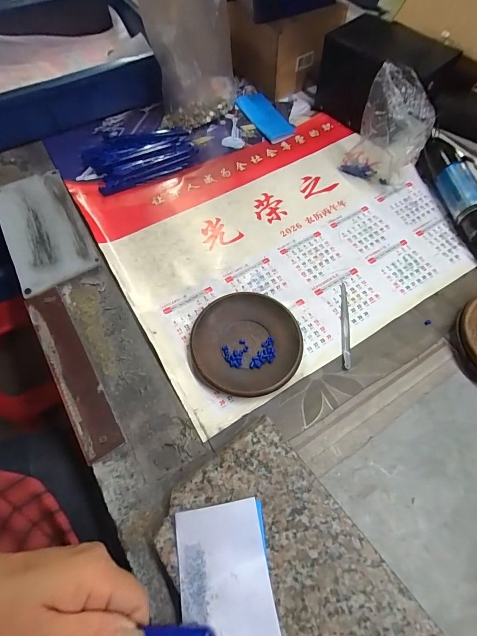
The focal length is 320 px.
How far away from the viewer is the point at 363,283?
0.379 meters

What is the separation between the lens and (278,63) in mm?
503

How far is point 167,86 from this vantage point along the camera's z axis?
0.505 m

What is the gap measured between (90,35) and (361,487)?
0.894 metres

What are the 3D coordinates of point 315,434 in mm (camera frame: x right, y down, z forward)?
(73, 111, 303)

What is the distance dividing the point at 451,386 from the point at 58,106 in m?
0.649

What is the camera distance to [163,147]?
1.585ft

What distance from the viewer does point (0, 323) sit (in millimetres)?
619

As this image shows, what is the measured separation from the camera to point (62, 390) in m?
0.319

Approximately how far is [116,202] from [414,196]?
0.416 meters

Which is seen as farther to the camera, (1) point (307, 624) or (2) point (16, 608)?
(1) point (307, 624)

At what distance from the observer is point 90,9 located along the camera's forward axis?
0.600 meters

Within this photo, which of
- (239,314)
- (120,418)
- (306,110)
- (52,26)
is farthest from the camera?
(52,26)

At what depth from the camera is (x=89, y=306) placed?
371mm

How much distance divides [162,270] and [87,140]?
11.83 inches

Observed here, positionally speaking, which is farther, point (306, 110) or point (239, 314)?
point (306, 110)

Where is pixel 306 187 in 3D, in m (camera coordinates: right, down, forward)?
(0.098, -0.188, 0.455)

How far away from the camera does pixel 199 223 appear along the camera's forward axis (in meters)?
0.429

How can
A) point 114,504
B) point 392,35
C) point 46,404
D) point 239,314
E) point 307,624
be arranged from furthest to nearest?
point 46,404 > point 392,35 > point 239,314 > point 114,504 > point 307,624

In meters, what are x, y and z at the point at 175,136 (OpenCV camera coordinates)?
(-0.100, -0.286, 0.501)

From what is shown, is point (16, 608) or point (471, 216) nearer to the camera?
point (16, 608)

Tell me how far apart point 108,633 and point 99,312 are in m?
0.277

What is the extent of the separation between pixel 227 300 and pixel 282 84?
1.394 ft
